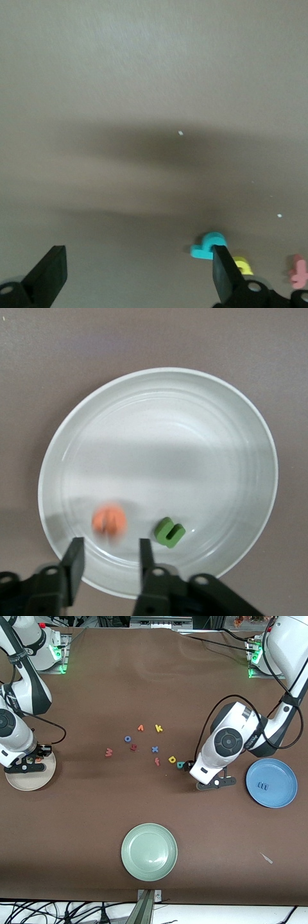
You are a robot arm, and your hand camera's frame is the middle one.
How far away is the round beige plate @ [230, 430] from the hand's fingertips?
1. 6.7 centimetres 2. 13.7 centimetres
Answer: 2
